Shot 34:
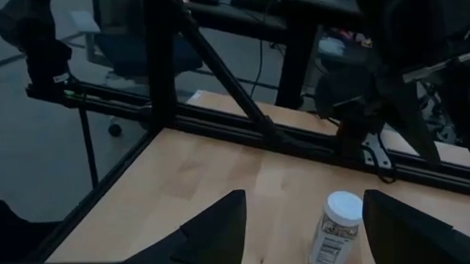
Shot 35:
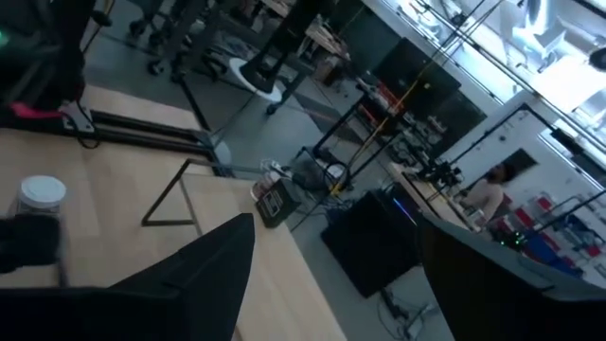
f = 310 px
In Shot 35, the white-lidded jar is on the left.
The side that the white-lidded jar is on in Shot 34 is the right.
